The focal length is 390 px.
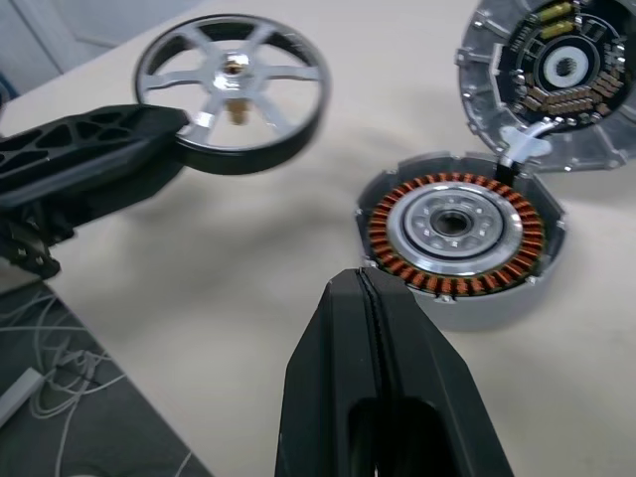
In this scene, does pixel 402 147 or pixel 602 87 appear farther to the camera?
pixel 402 147

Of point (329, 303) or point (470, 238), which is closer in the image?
point (329, 303)

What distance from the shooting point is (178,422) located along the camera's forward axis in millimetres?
172

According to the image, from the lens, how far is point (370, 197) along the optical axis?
0.664 feet

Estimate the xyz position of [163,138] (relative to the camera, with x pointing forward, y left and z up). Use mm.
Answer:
(150, 57, 38)

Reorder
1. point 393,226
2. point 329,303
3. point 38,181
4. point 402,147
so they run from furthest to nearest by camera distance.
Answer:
point 402,147, point 393,226, point 38,181, point 329,303

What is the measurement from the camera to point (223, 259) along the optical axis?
0.749 ft

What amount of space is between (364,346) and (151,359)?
164mm

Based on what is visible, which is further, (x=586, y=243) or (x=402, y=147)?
(x=402, y=147)

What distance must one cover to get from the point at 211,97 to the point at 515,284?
0.146 meters

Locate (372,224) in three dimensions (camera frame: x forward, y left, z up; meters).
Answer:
(0.195, -0.029, 0.007)

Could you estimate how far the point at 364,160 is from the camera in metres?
0.256

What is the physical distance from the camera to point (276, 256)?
22.2 cm

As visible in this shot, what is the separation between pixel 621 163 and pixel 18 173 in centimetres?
23.0

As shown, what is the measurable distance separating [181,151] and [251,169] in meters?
0.029

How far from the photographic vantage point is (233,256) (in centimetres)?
22.8

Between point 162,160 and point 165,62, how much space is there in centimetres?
4.8

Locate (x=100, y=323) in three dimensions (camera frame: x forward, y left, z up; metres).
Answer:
(0.218, 0.119, -0.048)

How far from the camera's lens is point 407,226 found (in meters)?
0.187

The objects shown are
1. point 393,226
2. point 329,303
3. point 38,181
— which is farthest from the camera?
point 393,226

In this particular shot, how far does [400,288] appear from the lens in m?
0.082

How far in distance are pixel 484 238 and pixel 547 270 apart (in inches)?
1.16

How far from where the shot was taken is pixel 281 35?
166 mm
